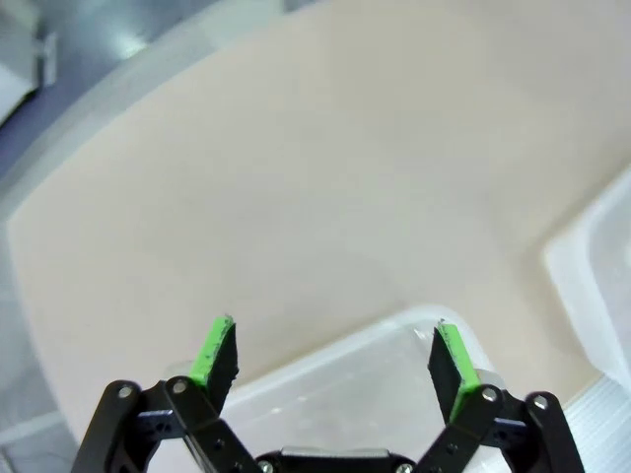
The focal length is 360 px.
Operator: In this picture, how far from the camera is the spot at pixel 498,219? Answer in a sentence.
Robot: The spot at pixel 498,219 is at a depth of 13.4 inches.
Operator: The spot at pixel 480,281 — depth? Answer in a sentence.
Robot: The distance between the camera and the spot at pixel 480,281 comes out to 13.2 inches.
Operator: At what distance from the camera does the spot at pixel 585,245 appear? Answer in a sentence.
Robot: Relative to the camera, the spot at pixel 585,245 sits at a depth of 12.8 inches.
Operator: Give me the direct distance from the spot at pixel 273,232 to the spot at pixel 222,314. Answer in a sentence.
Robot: The 3D distance between the spot at pixel 273,232 and the spot at pixel 222,314 comes to 4.1 inches.
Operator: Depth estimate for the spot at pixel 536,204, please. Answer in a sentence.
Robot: From the lens, the spot at pixel 536,204 is about 13.3 inches away.
